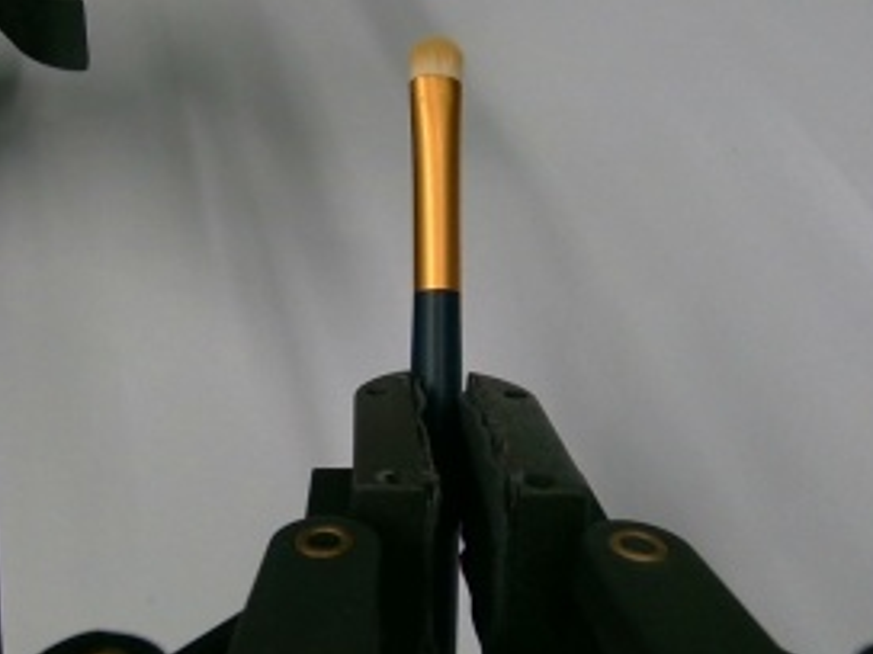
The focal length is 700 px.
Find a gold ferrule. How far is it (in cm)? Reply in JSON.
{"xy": [431, 88], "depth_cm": 9.0}
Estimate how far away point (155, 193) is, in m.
0.26
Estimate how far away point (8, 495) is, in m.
0.22
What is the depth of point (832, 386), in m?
0.18
